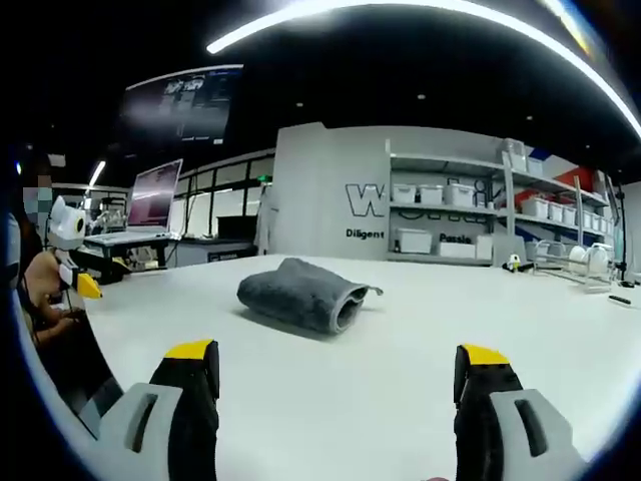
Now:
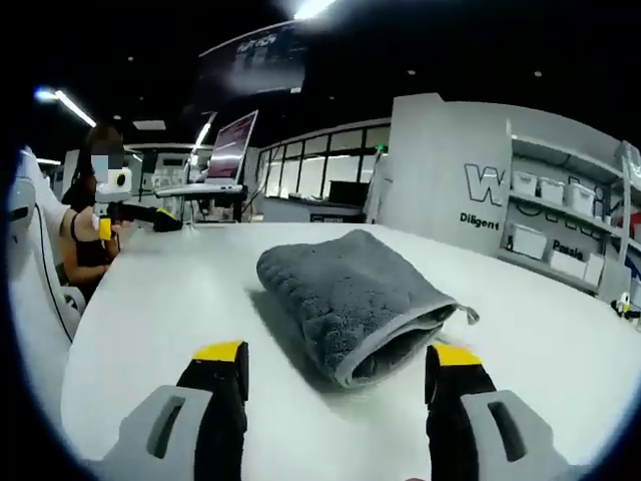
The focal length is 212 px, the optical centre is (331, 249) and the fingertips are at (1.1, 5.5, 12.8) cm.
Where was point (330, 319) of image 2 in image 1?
[317, 298]
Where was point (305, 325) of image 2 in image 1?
[302, 310]
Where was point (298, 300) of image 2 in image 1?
[292, 298]
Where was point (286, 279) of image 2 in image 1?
[276, 290]
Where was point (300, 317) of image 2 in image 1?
[296, 307]
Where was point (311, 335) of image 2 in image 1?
[308, 312]
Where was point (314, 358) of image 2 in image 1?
[313, 322]
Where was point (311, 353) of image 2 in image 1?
[310, 320]
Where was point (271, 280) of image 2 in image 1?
[264, 295]
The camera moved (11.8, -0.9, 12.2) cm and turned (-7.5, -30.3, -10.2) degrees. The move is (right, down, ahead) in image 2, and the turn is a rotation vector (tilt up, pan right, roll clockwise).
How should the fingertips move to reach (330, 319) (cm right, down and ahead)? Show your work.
Match in image 1: (317, 298)
Lens distortion: small
Without the rotation = (317, 298) rotated by (7.5, 30.3, 10.2) degrees = (428, 280)
Disparity in x = 428 − 330 = 98 px
Pixels from centre = 428 − 331 = 97 px
Depth = (focal length × move right − pixels from centre × move ahead) / disparity = (212 × 11.8 − 97 × 12.2) / 98 = (2501.6 − 1183.4) / 98 = 1318.2 / 98 = 13.5 cm
Right of the camera ≈ 0.0 cm
Down from the camera ≈ 4.6 cm
Offset = (right, down, depth) − fingertips = (0.0, 4.6, 13.5) − (1.1, 5.5, 12.8) = (-1.1, -0.9, 0.7) cm
Is that point where the fingertips would close? maybe
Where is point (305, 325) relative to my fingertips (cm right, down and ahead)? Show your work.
Match in image 1: (302, 310)
Lens distortion: small
Without the rotation = (302, 310) rotated by (7.5, 30.3, 10.2) degrees = (409, 287)
Disparity in x = 409 − 305 = 104 px
Pixels from centre = 409 − 331 = 78 px
Depth = (focal length × move right − pixels from centre × move ahead) / disparity = (212 × 11.8 − 78 × 12.2) / 104 = (2501.6 − 951.6) / 104 = 1550 / 104 = 14.9 cm
Right of the camera ≈ -1.9 cm
Down from the camera ≈ 5.6 cm
Offset = (right, down, depth) − fingertips = (-1.9, 5.6, 14.9) − (1.1, 5.5, 12.8) = (-3.0, 0.1, 2.1) cm
Is that point where the fingertips would close? no
